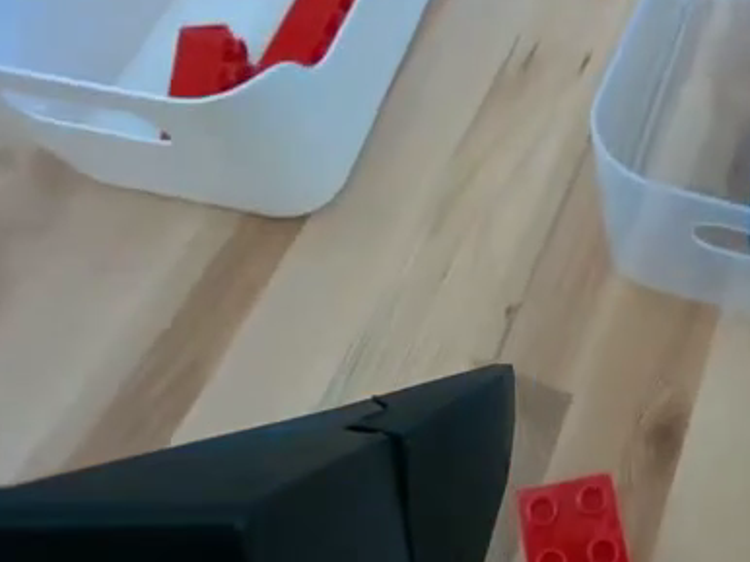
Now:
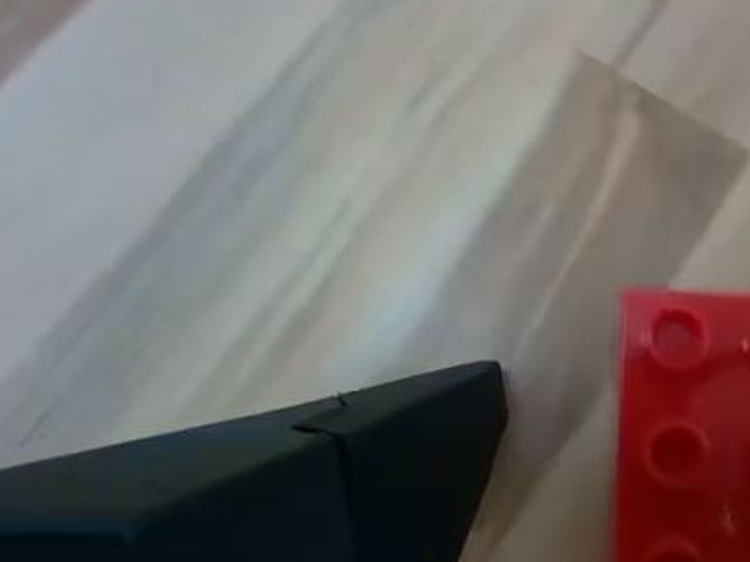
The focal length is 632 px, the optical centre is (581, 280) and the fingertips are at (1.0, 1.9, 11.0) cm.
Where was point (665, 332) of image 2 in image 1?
[537, 508]
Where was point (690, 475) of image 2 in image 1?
out of view
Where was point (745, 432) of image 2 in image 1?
[580, 546]
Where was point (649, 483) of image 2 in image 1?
out of view
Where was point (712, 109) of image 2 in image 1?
[548, 376]
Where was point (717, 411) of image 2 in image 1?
[565, 539]
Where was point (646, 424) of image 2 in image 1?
[535, 554]
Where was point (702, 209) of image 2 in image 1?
[551, 434]
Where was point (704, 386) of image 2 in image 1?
[558, 529]
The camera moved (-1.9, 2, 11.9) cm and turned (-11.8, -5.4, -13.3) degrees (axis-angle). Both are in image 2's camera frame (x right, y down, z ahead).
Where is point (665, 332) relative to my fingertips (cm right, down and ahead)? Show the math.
Same point in image 1: (537, 508)
Lens distortion: small
Without the rotation = (537, 508) rotated by (11.8, 5.4, 13.3) degrees = (563, 361)
Disparity in x = 563 - 665 = -102 px
Pixels from centre = 563 - 581 = -18 px
Depth = (focal length * move right - pixels from centre * move ahead) / disparity = (632 * (-1.9) - (-18) * 11.9) / (-102) = (-1200.8 - (-214.2)) / (-102) = -986.6 / (-102) = 9.7 cm
Right of the camera = (x - centre x) * depth / focal length = (665 - 581) * 9.7 / 632 = 1.3 cm
Down from the camera = (y - centre y) * depth / focal length = (332 - 280) * 9.7 / 632 = 0.8 cm
From the fingertips = (right, down, depth) - fingertips = (1.3, 0.8, 9.7) - (1.0, 1.9, 11.0) = (0.3, -1.1, -1.3) cm
Would closing now pinch that exact spot? maybe
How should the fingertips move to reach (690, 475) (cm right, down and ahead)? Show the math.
Same point in image 1: out of view, so can't triangulate
Depth: about 9.0 cm
Right of the camera = (x - centre x) * depth / focal length = (690 - 581) * 9.0 / 632 = 1.6 cm
Down from the camera = (y - centre y) * depth / focal length = (475 - 280) * 9.0 / 632 = 2.8 cm
From the fingertips = (right, down, depth) - fingertips = (1.6, 2.8, 9.0) - (1.0, 1.9, 11.0) = (0.6, 0.9, -2.0) cm
Would closing now pinch that exact spot? yes
